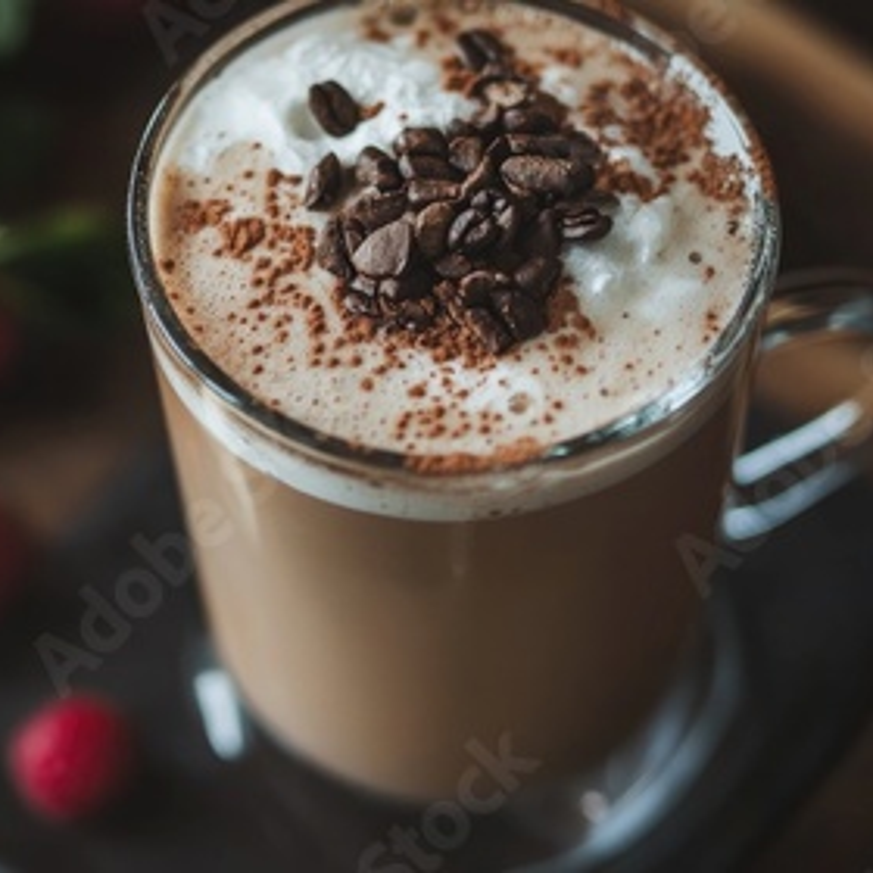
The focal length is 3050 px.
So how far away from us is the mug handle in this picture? 0.450 metres
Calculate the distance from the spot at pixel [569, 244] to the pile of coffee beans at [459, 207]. 0.014 metres
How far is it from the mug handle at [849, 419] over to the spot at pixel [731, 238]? 0.075 metres
